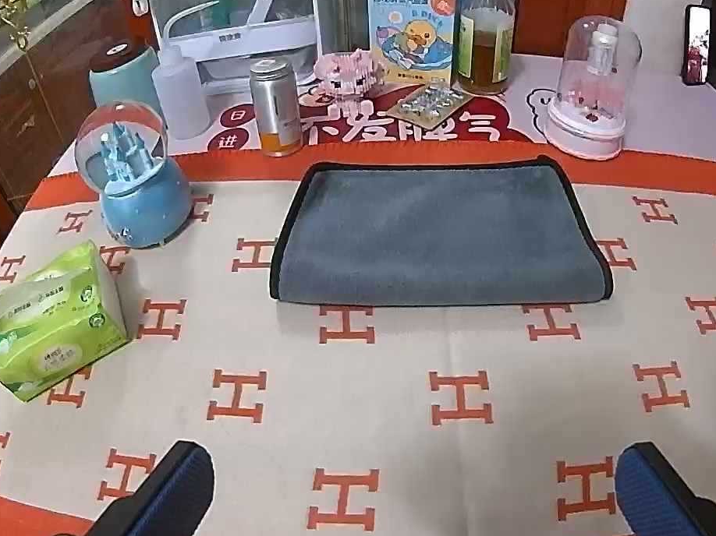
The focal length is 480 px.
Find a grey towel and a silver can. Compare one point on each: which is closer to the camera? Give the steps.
Grey towel: pixel (441, 239), depth ≈ 43.6 cm
Silver can: pixel (273, 107), depth ≈ 48.5 cm
Comparison: 43.6 < 48.5
Answer: grey towel
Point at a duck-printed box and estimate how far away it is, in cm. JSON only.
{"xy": [416, 21], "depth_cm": 56.6}
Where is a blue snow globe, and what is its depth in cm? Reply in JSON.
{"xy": [135, 188], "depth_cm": 39.8}
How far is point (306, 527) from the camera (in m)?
0.297
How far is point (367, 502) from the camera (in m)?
0.309
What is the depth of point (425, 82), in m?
0.640
